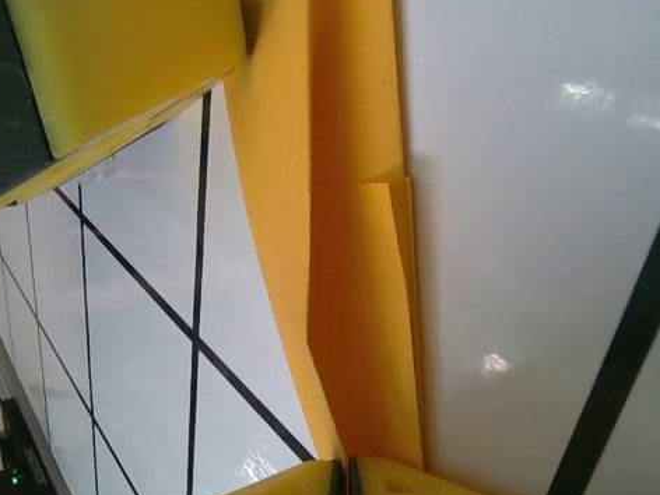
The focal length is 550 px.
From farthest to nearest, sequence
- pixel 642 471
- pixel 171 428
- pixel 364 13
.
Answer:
pixel 171 428, pixel 364 13, pixel 642 471

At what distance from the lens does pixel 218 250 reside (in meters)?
0.131

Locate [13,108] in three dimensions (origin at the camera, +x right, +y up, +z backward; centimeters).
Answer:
(-4.4, 1.9, -7.8)

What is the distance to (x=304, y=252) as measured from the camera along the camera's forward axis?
9.5 centimetres

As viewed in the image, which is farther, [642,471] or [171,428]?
[171,428]

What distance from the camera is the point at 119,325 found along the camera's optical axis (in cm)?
20.1

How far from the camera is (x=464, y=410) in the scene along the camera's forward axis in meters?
0.079

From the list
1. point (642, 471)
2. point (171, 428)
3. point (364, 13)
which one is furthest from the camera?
point (171, 428)

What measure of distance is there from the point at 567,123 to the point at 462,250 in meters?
0.021

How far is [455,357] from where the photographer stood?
79 millimetres

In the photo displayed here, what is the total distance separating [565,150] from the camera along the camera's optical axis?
0.063 meters

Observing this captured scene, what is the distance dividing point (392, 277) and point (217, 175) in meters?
0.060

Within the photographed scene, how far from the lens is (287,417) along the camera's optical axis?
0.118 m

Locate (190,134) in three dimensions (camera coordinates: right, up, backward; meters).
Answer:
(-0.033, 0.027, -0.135)

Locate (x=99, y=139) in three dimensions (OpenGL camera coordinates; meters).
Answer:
(-0.034, 0.016, -0.083)

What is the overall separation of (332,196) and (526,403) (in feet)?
0.139

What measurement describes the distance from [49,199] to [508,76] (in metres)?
0.240

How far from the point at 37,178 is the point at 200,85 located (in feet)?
0.099

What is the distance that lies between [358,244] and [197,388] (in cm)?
8.9

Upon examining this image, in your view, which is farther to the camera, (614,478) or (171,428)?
(171,428)

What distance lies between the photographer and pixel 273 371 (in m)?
0.120

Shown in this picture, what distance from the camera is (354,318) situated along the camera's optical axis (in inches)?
3.52
